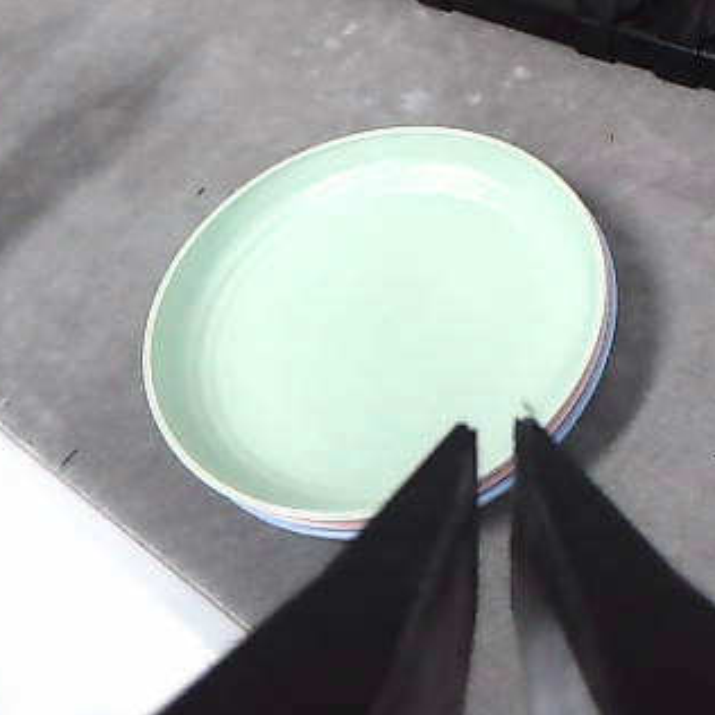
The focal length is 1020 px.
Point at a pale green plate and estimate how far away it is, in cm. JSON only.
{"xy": [406, 283], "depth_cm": 47.6}
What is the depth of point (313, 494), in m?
0.411
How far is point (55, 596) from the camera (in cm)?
43.0
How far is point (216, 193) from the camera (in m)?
0.559
